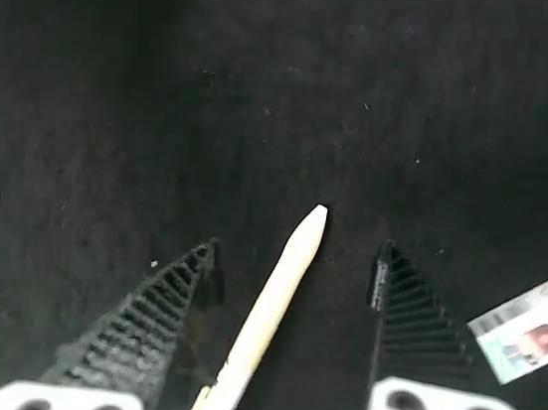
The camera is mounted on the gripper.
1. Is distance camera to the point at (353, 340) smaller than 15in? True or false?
True.
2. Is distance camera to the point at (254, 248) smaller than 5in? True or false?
False.
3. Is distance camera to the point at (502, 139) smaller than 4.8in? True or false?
False.
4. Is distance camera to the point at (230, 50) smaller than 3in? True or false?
False.
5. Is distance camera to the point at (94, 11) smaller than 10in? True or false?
True.
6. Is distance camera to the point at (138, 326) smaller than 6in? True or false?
True.
